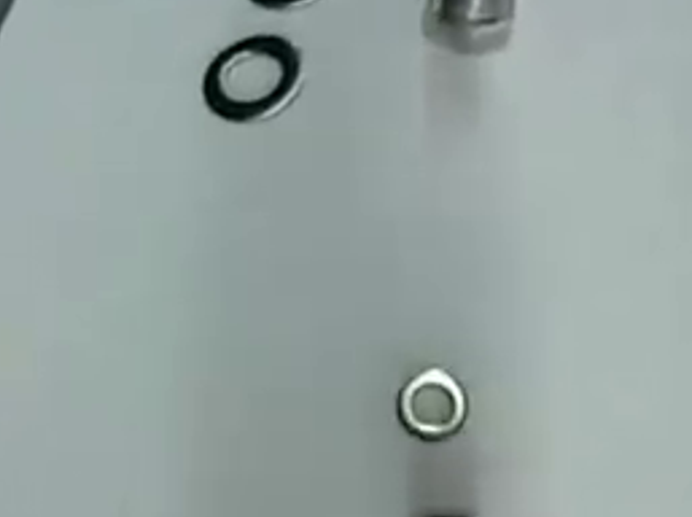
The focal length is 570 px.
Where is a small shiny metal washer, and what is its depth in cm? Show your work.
Location: (426, 424)
Edge pixels: (409, 382), (456, 429)
Size in pixels = √((456 − 409)² + (429 − 382)²) = 66 px
Physical size ≈ 1.9 cm
Depth = focal length × physical size ÷ size in pixels = 570 × 1.9 ÷ 66 = 16.4 cm
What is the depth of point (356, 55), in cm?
18.1
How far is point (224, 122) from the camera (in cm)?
17.4
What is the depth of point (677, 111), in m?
0.181
